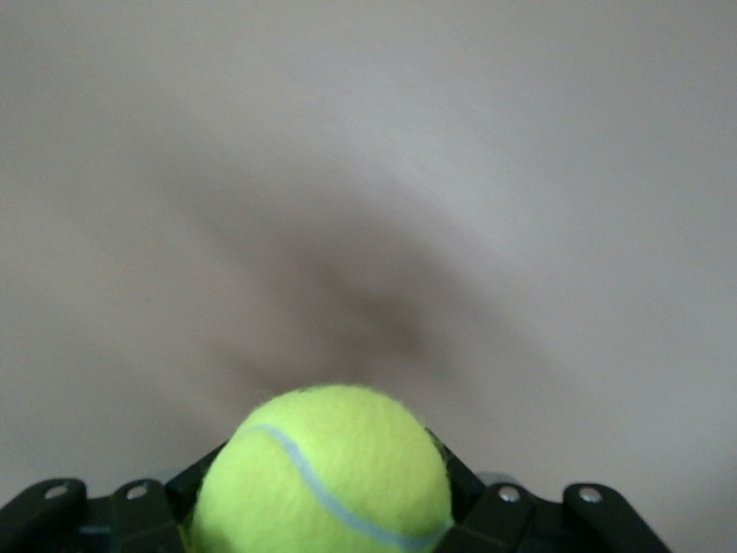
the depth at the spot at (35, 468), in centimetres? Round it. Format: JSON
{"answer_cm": 28}
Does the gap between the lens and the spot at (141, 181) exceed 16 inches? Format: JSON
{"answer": false}
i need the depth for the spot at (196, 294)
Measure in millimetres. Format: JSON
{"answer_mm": 258}
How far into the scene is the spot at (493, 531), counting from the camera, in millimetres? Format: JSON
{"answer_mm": 94}
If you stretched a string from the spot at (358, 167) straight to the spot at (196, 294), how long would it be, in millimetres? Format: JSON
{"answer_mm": 118}
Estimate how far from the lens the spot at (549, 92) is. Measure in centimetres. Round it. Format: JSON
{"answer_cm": 23}
